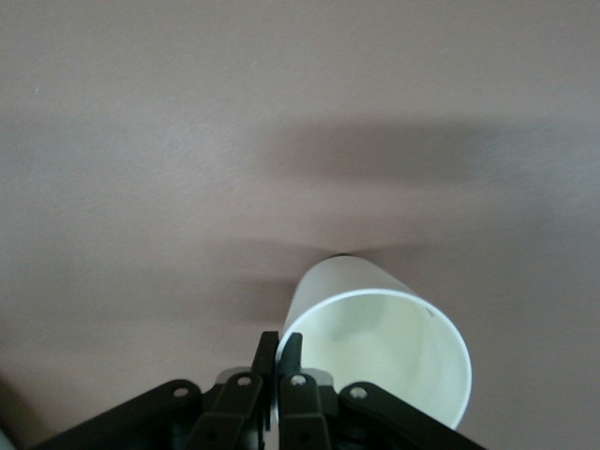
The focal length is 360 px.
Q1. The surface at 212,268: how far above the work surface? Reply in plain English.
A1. Relative to the work surface, the height of the surface at 212,268 is 0.0 centimetres.

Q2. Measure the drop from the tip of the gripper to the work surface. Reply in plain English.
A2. To bring its tips level with the work surface, the hand must descend 5.7 centimetres.

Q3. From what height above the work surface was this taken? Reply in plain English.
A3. The camera is 20.5 centimetres above the work surface.

